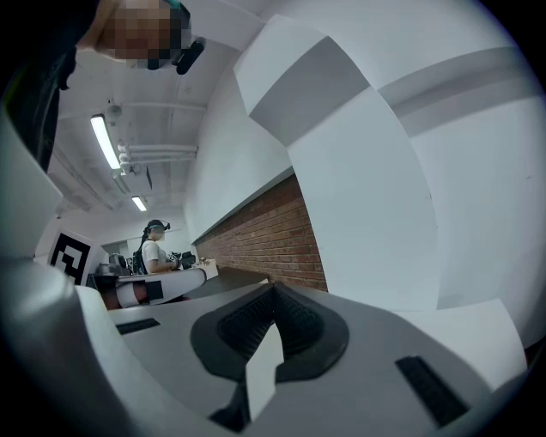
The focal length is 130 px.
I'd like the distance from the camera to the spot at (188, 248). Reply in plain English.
It's roughly 430.4 cm from the lens.

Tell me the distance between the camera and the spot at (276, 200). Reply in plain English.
89.6 cm or so.

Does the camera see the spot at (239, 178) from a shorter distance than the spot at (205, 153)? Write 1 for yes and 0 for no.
1

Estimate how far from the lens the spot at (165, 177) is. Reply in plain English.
Maybe 272.8 cm.

